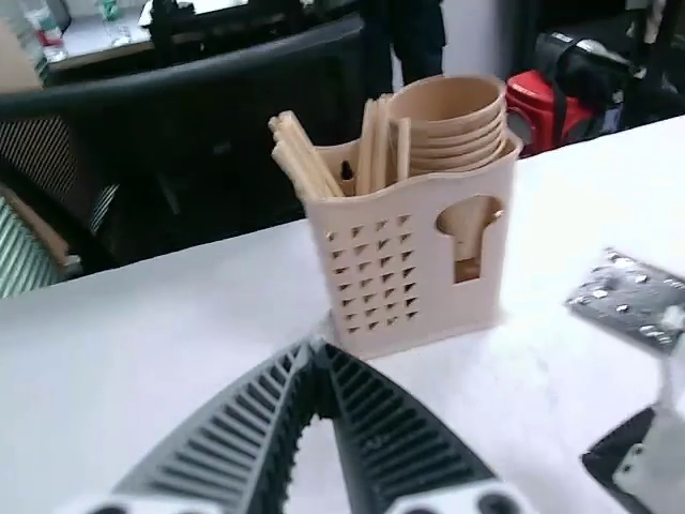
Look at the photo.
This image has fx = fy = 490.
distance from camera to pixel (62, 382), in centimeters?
39.2cm.
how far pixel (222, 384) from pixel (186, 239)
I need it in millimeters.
376mm
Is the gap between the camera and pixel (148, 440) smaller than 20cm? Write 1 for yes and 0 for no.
0
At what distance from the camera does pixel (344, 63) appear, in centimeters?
Depth: 50.0cm.
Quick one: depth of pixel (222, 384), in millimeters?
Around 365mm.
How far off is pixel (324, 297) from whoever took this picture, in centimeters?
The camera is 42.8cm from pixel (324, 297).
